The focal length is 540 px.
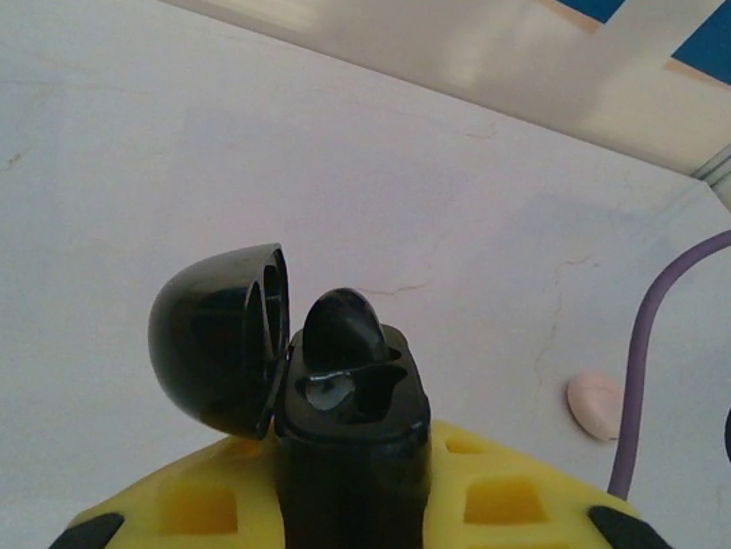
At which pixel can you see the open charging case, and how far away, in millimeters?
(347,426), 63 millimeters

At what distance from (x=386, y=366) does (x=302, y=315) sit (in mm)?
249

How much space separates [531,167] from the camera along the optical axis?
592 millimetres

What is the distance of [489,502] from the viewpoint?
70 mm

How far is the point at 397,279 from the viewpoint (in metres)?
0.38

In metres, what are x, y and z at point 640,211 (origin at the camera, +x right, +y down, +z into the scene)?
(0.337, -0.078, 0.660)

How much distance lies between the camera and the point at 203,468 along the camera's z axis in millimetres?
71

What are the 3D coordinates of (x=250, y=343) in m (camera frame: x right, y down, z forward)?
(-0.014, 0.008, 0.066)

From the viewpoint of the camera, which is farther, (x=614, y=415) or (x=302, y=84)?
(x=302, y=84)

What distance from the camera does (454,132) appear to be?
558 mm

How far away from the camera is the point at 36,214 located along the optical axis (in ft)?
0.92

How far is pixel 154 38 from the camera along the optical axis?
0.42 meters

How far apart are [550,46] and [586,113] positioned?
0.451 ft

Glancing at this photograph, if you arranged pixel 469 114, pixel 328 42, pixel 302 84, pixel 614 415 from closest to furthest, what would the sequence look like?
1. pixel 614 415
2. pixel 302 84
3. pixel 328 42
4. pixel 469 114

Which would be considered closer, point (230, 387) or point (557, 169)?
point (230, 387)

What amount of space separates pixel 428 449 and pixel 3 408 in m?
0.23

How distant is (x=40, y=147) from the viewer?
1.005ft

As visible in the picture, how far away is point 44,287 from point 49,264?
14 millimetres
